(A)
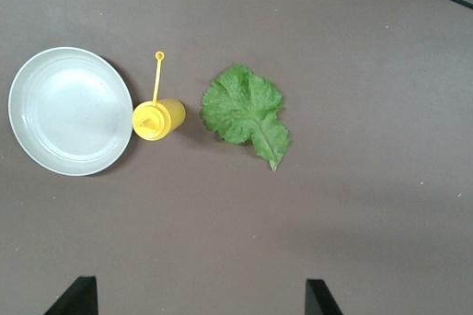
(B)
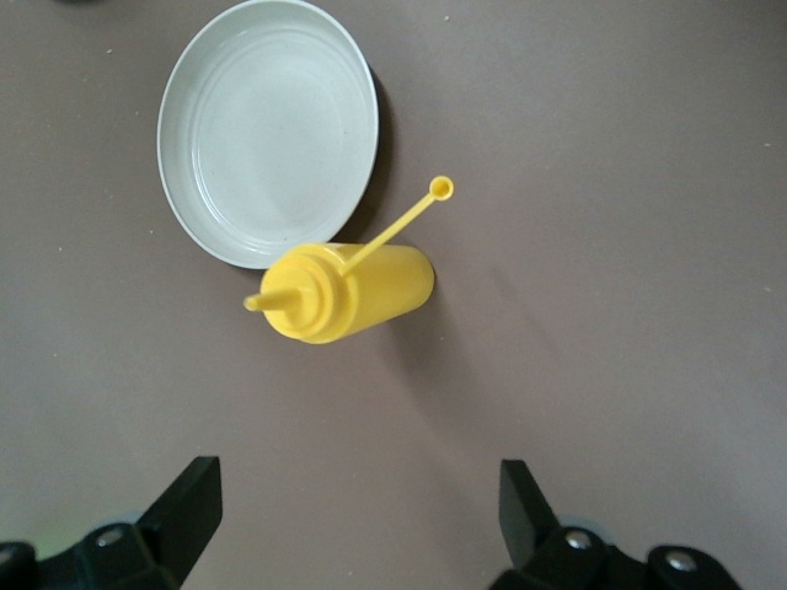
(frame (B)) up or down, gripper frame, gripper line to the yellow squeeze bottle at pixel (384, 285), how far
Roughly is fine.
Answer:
5 cm up
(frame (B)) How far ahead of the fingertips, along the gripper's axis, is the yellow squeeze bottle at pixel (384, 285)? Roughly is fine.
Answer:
roughly 10 cm
